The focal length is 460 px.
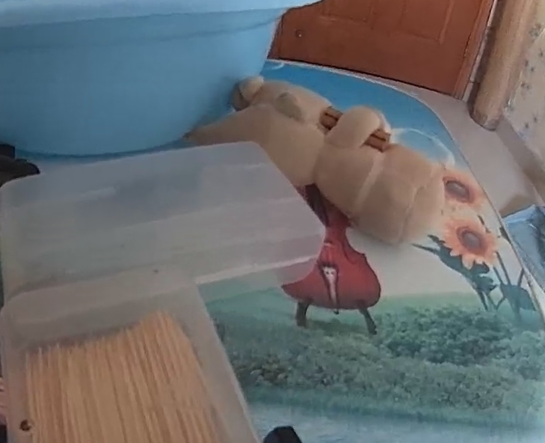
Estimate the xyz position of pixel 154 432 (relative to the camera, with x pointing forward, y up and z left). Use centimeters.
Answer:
(9.7, -4.9, 2.6)

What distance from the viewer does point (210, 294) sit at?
0.555 ft

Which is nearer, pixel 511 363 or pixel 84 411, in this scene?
pixel 84 411

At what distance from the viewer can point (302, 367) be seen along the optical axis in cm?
15.5

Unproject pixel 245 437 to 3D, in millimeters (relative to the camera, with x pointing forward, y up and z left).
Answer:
(100, -50, 5)

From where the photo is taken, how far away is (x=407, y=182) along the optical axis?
7.42 inches

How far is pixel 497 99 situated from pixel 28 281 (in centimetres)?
192.7

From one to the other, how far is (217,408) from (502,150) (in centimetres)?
182.8

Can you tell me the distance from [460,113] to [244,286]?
187.3 cm

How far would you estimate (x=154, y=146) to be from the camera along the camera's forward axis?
0.739 ft

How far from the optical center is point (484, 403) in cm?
16.0

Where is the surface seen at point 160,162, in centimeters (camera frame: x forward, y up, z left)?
(17.8, 2.4, 4.3)

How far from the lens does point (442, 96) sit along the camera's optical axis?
186.7 cm

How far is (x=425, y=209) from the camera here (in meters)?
0.191

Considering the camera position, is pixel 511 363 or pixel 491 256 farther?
pixel 491 256

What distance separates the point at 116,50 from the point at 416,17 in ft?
5.884

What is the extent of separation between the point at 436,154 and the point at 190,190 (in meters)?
0.201

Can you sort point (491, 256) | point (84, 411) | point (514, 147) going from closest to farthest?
point (84, 411) < point (491, 256) < point (514, 147)

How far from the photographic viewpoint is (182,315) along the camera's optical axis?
0.127 m

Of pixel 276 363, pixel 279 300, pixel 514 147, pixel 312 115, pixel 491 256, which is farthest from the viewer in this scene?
pixel 514 147

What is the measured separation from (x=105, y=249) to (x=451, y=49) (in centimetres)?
195.9

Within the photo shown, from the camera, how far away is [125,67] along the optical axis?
0.576 feet

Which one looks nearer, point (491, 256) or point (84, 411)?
point (84, 411)
